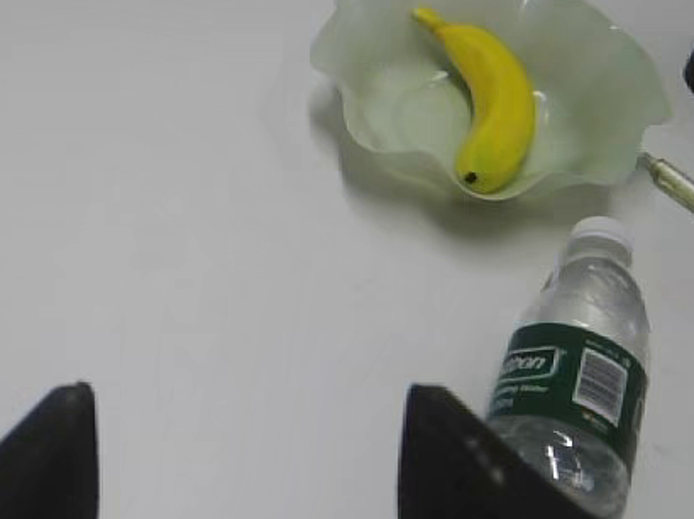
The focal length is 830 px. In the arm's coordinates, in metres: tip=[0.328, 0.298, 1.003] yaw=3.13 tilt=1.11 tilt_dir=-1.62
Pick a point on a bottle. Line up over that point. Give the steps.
Bottle: pixel (567, 381)
Going straight down, the gripper lands: below the image
Gap right in the image ≈ 0.155 m
Gap up in the image ≈ 0.135 m
Image right, in the arm's axes = (cos(yaw), sin(yaw)) = (cos(3.13), sin(3.13)) = (-1.000, 0.012)
Image up, in the arm's axes = (-sin(yaw), cos(yaw)) = (-0.012, -1.000)
Move = gap right · image right + gap up · image up = 0.155 · (-1.000, 0.012) + 0.135 · (-0.012, -1.000) = (-0.157, -0.133) m
Goal = tip + move = (0.328, 0.298) + (-0.157, -0.133) = (0.171, 0.165) m
Distance to move = √((-0.157)² + (-0.133)²) = 0.206 m
Lined up already (within 0.02 m)? 0.206 ≥ 0.02, so no
